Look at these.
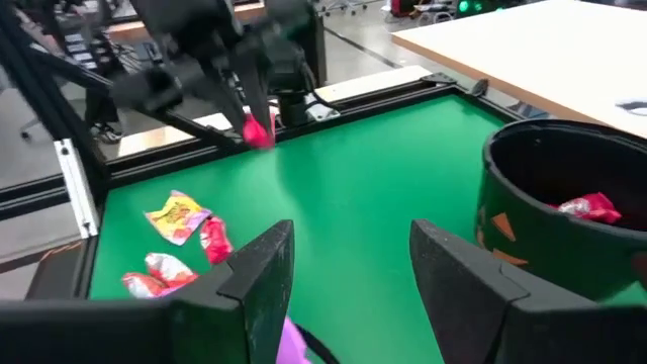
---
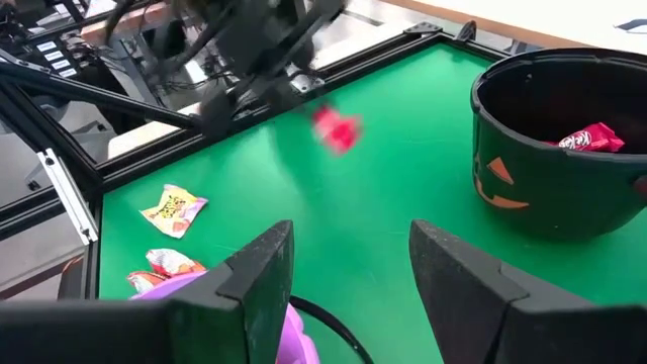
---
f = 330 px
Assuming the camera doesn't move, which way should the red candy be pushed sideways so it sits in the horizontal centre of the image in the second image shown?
left
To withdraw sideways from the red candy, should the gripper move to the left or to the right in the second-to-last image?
right
